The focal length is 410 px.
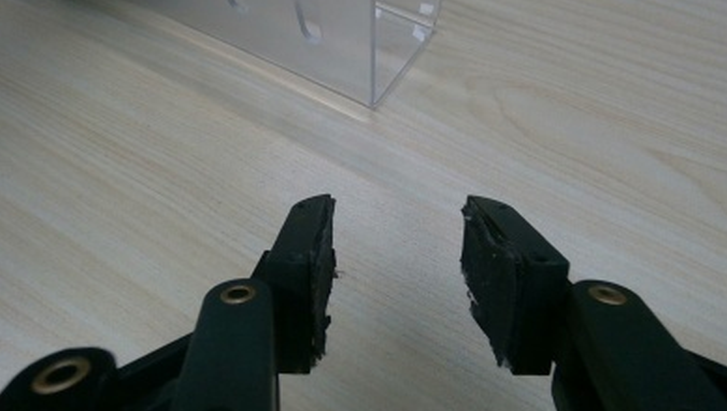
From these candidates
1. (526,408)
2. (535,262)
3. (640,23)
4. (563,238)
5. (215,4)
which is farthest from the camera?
(640,23)

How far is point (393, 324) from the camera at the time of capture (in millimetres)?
141

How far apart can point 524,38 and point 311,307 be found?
192 mm

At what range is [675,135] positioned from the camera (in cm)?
17.7

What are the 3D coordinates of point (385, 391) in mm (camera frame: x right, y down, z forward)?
(7, 60, 131)

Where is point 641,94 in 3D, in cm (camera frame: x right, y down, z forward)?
(13.1, -5.2, 18.9)

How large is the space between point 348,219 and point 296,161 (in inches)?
1.39

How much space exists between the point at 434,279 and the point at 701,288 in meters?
0.096

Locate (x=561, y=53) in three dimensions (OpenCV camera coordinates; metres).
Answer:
(0.099, -0.076, 0.201)

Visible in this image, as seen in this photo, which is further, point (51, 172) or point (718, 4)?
point (718, 4)

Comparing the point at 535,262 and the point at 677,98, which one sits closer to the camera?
the point at 535,262

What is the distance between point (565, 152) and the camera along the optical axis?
0.174 metres

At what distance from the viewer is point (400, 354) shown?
0.137 metres

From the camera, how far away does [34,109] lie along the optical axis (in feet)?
0.612

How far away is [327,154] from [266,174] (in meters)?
0.027

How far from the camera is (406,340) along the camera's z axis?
13.8 cm

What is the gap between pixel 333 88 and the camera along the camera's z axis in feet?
0.619

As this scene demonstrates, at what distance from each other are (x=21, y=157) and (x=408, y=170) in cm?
16.6

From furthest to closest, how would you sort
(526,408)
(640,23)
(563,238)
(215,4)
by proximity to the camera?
(640,23) → (215,4) → (563,238) → (526,408)

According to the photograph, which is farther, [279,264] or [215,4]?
[215,4]

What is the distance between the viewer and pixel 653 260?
5.94 inches

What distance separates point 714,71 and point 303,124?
200 millimetres

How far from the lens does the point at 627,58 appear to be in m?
0.200
